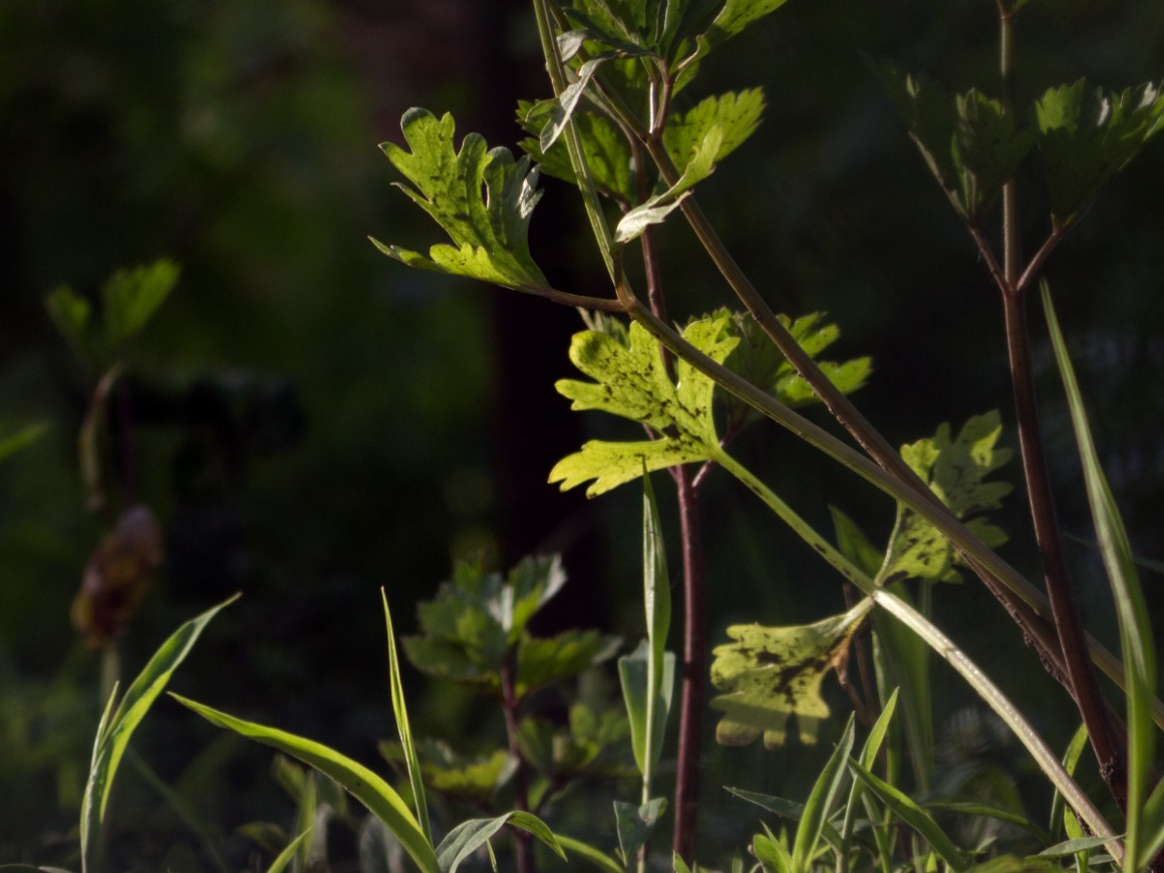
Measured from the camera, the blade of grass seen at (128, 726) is 65 cm away.
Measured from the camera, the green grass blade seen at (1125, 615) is 54 cm away.
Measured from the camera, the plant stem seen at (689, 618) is 68 cm away.
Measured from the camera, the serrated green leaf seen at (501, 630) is 72 cm away.
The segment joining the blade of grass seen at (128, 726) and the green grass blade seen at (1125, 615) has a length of 28 cm.
